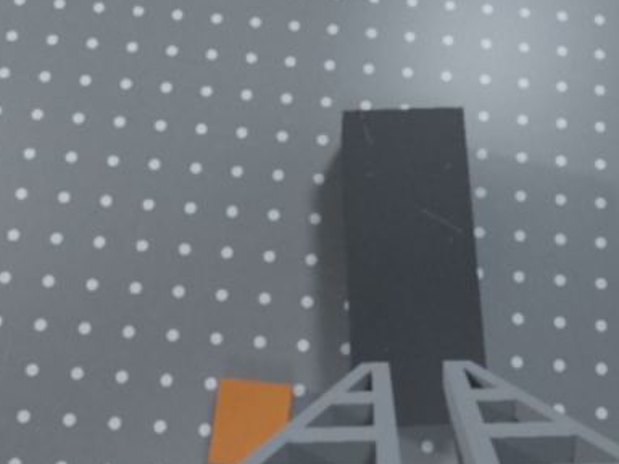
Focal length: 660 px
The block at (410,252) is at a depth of 9.5 inches.
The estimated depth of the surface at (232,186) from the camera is 11.6 inches.
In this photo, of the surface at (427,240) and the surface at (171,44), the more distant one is the surface at (171,44).
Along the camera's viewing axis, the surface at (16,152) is 11.8 inches out.
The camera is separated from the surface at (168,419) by 10.9 inches.
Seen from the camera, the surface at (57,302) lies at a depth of 11.3 inches.
